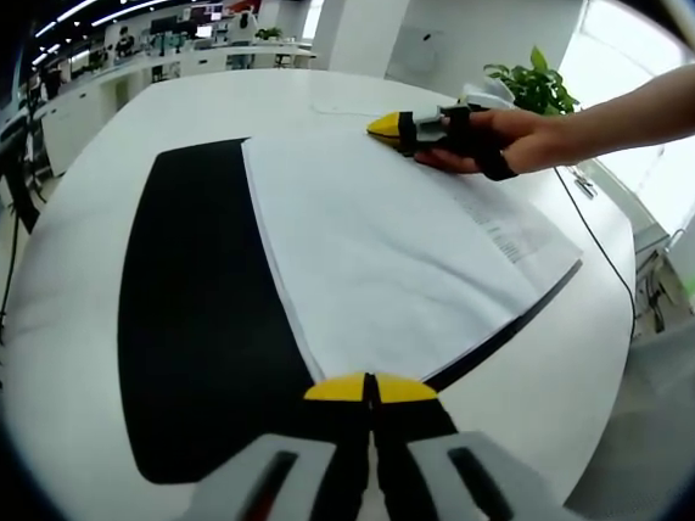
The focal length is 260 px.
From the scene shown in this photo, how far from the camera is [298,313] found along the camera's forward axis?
0.462 ft

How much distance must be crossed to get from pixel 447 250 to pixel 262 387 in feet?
0.54

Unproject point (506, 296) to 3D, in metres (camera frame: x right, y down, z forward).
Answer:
(0.124, 0.029, 0.171)

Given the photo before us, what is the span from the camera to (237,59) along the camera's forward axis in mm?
3065

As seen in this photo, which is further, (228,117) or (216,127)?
(228,117)

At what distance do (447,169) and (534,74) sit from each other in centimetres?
73.0

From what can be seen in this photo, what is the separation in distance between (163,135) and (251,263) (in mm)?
293

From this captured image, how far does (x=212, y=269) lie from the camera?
0.493 ft

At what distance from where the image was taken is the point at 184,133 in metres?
0.28

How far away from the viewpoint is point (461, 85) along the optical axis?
2167 millimetres

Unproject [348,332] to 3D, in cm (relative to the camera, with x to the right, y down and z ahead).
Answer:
(0.0, 4.0, 13.8)

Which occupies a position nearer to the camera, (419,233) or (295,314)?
(295,314)

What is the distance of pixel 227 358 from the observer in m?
0.12

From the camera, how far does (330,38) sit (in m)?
1.94

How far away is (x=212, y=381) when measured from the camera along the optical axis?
0.350 feet

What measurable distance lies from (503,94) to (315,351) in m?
0.35

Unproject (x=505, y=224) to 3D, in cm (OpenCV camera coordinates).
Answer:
(17.3, -3.9, 24.2)

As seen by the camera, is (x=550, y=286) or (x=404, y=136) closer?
(x=550, y=286)

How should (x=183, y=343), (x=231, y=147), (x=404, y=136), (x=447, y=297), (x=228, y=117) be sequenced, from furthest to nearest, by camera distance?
(x=228, y=117) > (x=404, y=136) > (x=231, y=147) > (x=447, y=297) > (x=183, y=343)

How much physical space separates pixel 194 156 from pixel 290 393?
0.26 m

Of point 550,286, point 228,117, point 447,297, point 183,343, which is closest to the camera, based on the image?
point 183,343

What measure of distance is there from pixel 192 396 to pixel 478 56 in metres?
3.18

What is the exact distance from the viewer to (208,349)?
117 mm
